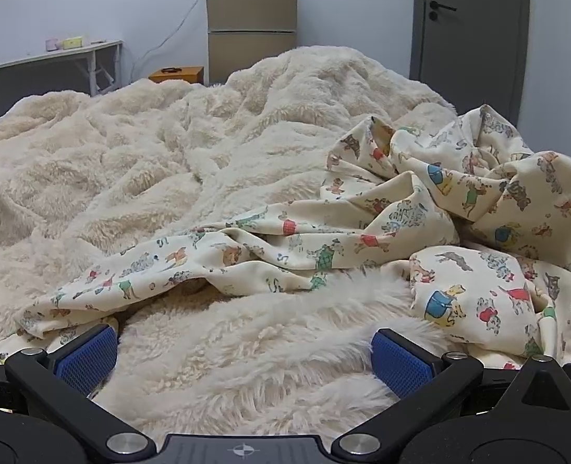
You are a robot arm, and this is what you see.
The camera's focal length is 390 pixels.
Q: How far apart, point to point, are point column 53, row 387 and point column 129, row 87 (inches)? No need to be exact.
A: 45
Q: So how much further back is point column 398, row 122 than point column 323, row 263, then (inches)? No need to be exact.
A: 18
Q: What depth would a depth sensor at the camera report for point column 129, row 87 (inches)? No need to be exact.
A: 41
